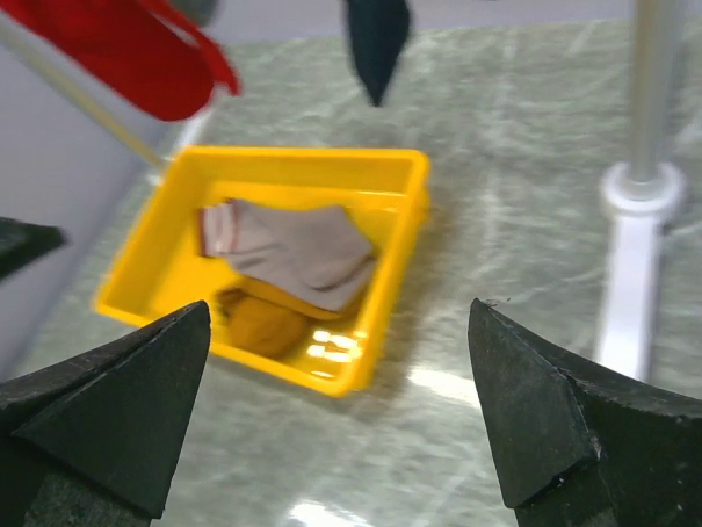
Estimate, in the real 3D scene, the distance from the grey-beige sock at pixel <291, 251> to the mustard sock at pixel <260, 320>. 8.6 cm
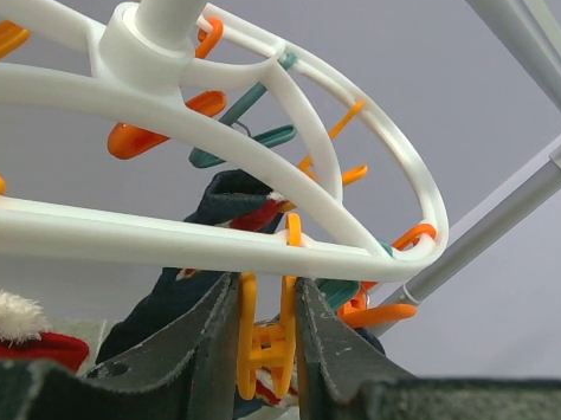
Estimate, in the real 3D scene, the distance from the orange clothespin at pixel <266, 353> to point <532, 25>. 16.2 cm
